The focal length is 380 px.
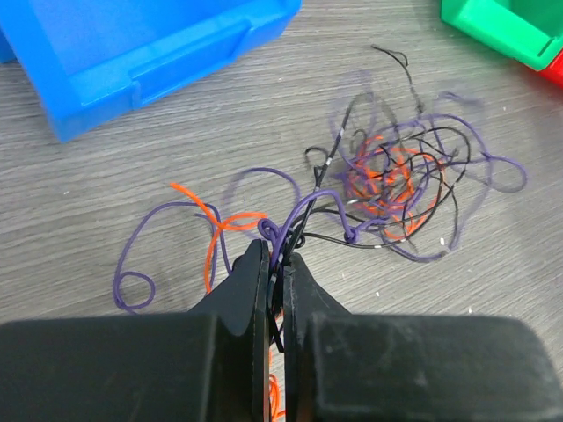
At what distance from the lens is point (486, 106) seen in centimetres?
36.9

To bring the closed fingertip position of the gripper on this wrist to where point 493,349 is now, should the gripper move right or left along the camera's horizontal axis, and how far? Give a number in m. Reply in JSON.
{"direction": "right", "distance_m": 0.020}

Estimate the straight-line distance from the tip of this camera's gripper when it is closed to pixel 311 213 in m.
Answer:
0.118

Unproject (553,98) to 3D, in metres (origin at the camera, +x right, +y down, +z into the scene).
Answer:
(0.308, -0.127, 0.422)

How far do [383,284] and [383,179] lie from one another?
0.266 feet

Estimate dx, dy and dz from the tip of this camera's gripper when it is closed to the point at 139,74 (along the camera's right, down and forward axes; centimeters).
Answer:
(-6.6, -8.3, 3.1)

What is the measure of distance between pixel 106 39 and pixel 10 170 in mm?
96

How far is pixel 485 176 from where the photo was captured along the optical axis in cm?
34.9

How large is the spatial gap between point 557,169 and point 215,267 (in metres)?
0.383

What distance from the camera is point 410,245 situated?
298mm

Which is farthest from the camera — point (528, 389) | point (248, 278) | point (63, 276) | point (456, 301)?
point (456, 301)

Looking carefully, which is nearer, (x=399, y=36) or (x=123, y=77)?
(x=123, y=77)

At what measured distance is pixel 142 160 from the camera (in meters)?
0.227

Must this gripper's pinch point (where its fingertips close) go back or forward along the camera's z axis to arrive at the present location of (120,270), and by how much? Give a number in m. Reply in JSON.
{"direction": "forward", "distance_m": 0.062}

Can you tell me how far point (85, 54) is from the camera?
0.223 metres

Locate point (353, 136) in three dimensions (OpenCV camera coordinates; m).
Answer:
(0.056, -0.058, 0.295)

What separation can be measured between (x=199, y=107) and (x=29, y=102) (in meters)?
0.094

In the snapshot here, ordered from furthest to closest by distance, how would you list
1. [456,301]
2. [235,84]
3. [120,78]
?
1. [456,301]
2. [235,84]
3. [120,78]

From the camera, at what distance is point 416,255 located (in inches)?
11.77

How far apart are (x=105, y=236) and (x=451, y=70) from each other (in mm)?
333

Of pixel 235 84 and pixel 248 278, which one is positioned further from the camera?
pixel 235 84

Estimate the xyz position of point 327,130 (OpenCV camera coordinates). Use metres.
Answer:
(0.035, -0.061, 0.286)

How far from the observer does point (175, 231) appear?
22.7 cm

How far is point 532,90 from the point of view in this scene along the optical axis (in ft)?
1.336

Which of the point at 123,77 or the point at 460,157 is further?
the point at 460,157

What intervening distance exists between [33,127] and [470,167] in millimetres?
336

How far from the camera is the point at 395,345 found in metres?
0.033
